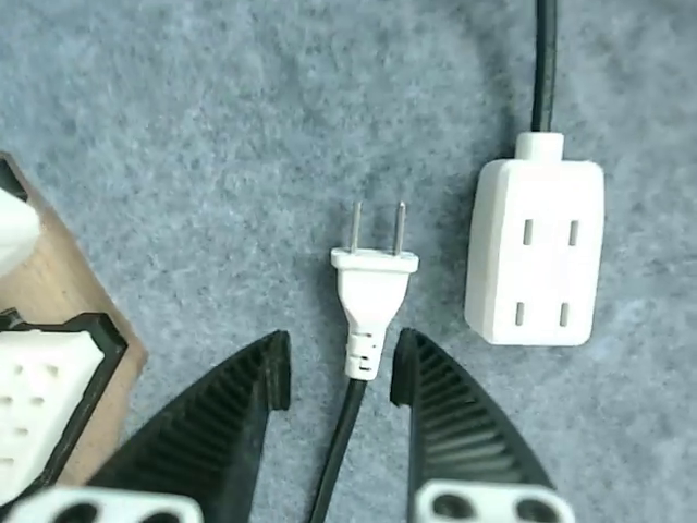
Question: In a horizontally mirrored copy of this shot, the white two-prong plug sits on which side of the white outlet block at (534, 251), right or left?
Answer: Right.

Question: Which edge of the image, left or right, should be trimmed inward to remove the white two-prong plug while keeping the white outlet block at (534, 251)?
Answer: Left.

